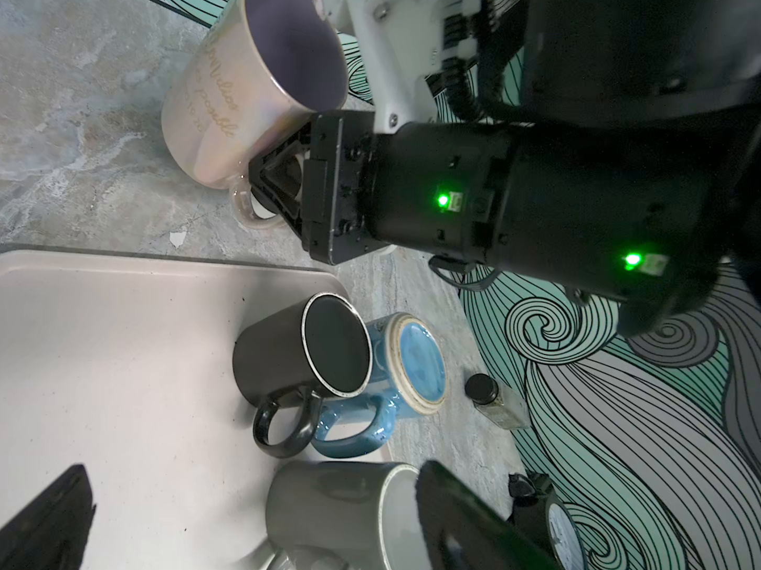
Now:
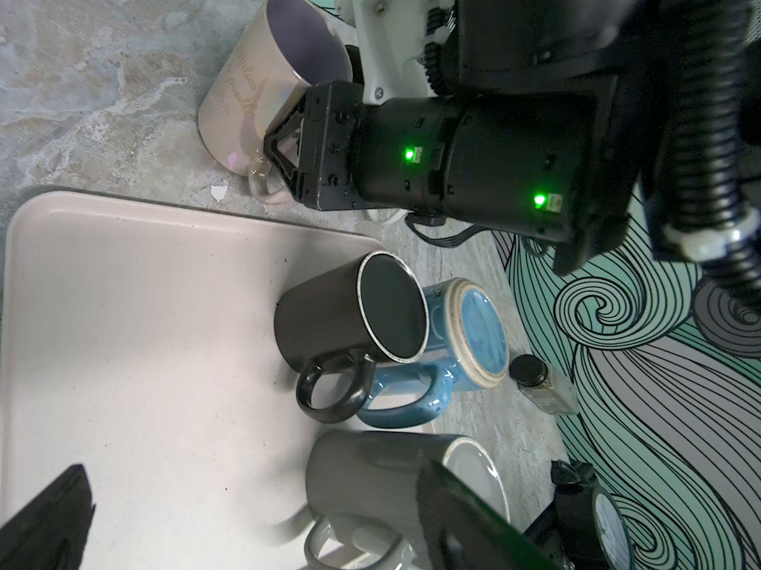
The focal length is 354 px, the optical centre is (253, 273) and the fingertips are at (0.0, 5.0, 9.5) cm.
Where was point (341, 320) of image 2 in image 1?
[291, 358]
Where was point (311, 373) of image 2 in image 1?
[267, 409]
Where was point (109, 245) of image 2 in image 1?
[67, 297]
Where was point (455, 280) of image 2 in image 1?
[396, 314]
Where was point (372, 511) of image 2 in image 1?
[327, 543]
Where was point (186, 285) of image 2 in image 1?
[144, 330]
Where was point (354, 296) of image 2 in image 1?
[299, 337]
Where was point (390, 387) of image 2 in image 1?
[344, 416]
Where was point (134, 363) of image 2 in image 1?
[92, 411]
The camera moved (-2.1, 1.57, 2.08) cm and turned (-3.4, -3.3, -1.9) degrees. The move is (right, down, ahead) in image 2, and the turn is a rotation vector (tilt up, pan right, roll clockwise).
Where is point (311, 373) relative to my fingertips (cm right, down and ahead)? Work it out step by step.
In image 1: (267, 409)
Lens distortion: small
With the camera's turn undone = (267, 409) rotated by (3.4, 3.3, 1.9) degrees = (283, 387)
Shift in x = 283 − 311 = -28 px
Pixels from centre = 283 − 253 = 30 px
Depth = (focal length × move right − pixels from centre × move ahead) / shift = (354 × (-2.1) − 30 × 2.08) / (-28) = (-743.4 − 62.4) / (-28) = -805.8 / (-28) = 28.8 cm
Right of the camera ≈ 4.7 cm
Down from the camera ≈ 7.6 cm
Offset = (right, down, depth) − fingertips = (4.7, 7.6, 28.8) − (0.0, 5.0, 9.5) = (4.7, 2.6, 19.3) cm
Between the fingers? no
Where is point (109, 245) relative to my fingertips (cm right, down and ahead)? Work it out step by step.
In image 1: (67, 297)
Lens distortion: small, but non-square pixels can throw off triangulation
Depth ≈ 25.8 cm
Right of the camera = (x − centre x) × depth / focal length = (109 − 253) × 25.8 / 354 = -10.5 cm
Down from the camera = (y − centre y) × depth / focal length = (245 − 273) × 25.8 / 354 = -2.0 cm
Offset = (right, down, depth) − fingertips = (-10.5, -2.0, 25.8) − (0.0, 5.0, 9.5) = (-10.5, -7.0, 16.3) cm
Between the fingers? no
